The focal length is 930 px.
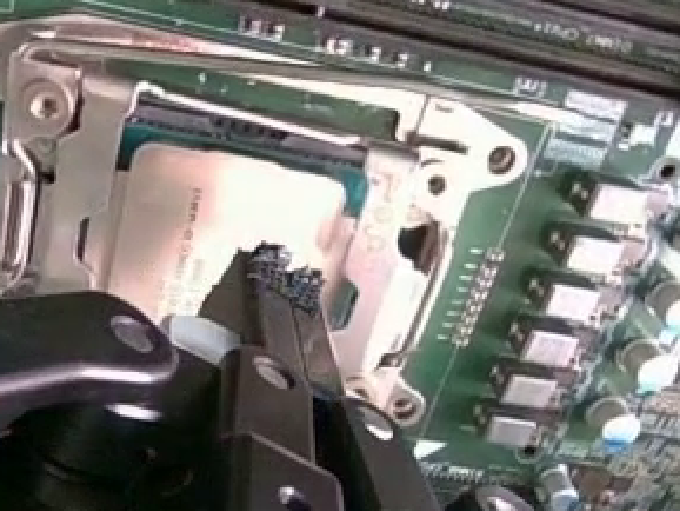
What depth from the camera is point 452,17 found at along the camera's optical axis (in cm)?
16.5

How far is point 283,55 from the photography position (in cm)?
16.4

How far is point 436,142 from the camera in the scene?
0.571 feet

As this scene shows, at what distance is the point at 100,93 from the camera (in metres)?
0.155

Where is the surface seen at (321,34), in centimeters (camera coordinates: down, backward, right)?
(-3.7, -16.3, -0.4)

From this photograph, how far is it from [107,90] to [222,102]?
20mm

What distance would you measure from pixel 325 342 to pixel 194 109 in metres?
0.047

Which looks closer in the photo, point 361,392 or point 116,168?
point 116,168

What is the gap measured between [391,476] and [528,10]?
0.088 meters

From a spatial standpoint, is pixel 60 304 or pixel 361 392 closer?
pixel 60 304

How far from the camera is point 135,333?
111 millimetres

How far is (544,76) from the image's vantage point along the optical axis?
172 mm

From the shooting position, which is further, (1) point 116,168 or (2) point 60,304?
(1) point 116,168

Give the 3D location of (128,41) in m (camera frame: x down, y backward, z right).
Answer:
(-0.036, -0.158, -0.036)

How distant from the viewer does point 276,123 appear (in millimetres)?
158

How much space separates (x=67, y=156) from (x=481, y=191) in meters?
0.077

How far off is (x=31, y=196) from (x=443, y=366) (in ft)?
0.297

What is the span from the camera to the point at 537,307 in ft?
0.621

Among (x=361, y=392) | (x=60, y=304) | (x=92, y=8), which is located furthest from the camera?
(x=361, y=392)

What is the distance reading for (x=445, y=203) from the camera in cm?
17.7

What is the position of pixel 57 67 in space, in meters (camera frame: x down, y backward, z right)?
(-0.031, -0.154, -0.047)

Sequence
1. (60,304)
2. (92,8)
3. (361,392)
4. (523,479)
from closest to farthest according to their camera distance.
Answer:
(60,304) < (92,8) < (361,392) < (523,479)

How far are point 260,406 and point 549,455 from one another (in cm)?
11.9
